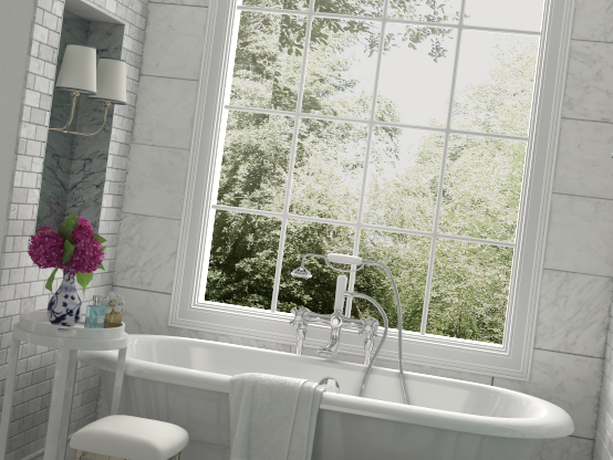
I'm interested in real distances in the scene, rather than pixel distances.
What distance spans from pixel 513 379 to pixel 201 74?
218 cm

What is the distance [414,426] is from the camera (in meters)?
3.80

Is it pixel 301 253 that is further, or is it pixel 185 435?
pixel 301 253

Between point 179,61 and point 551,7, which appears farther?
point 179,61

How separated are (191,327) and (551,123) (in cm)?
207

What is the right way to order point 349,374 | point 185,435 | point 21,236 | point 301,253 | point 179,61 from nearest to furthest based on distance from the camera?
point 185,435
point 21,236
point 349,374
point 179,61
point 301,253

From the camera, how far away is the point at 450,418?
12.3 feet

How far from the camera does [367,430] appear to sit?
384cm

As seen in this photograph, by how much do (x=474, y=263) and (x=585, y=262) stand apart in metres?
5.14

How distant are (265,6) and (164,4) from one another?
526 cm

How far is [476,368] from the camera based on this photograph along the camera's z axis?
15.7 feet

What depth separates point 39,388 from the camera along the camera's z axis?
14.6ft

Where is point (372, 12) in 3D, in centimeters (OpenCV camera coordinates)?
(68, -224, 1000)

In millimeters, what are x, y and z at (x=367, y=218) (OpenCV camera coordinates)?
(627, -121, 10019)

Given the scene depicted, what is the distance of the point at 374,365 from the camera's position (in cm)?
488

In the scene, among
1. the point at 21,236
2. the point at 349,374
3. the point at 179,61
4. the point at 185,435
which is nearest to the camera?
the point at 185,435

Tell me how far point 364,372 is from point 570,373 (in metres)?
0.99

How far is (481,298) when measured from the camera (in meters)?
9.81

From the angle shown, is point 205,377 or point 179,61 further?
point 179,61

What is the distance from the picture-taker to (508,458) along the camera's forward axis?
3.86 m

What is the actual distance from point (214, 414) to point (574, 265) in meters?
1.90

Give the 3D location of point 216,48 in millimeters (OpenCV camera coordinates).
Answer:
(-466, -941, 5025)

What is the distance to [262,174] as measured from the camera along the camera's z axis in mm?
10215
